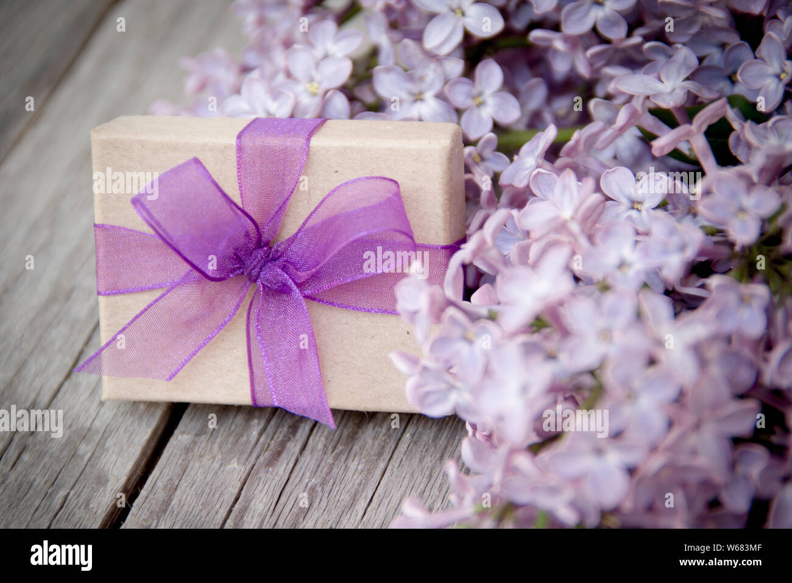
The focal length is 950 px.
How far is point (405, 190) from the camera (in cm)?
22.1
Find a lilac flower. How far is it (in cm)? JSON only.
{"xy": [668, 82], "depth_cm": 21.7}
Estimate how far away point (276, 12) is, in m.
0.27
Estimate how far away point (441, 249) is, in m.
0.22
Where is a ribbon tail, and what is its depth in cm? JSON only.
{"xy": [169, 329], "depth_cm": 23.2}
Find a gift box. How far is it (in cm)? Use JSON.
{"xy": [319, 176], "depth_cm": 22.4}
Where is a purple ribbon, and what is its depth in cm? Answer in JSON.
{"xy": [250, 258], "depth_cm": 22.7}
